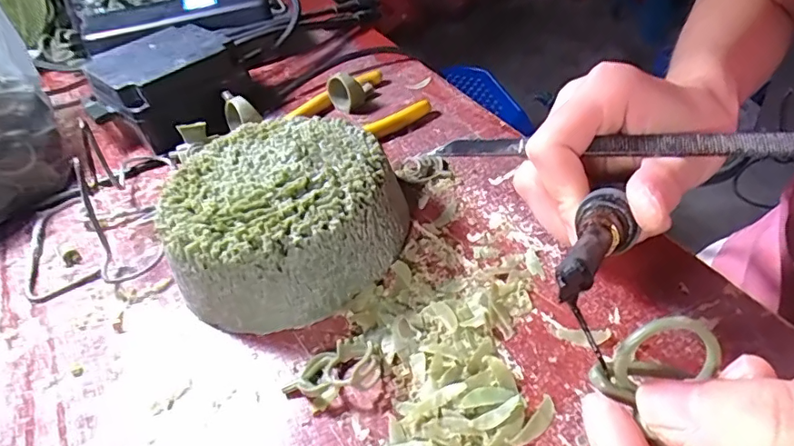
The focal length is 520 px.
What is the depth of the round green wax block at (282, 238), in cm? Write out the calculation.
Edge pixels: (156, 224), (410, 224)
Physical size ≈ 11.9 cm
Size in pixels = 410 - 156 = 254 px
Distance from the camera = focal length * physical size / size in pixels = 520 * 11.9 / 254 = 24.4 cm
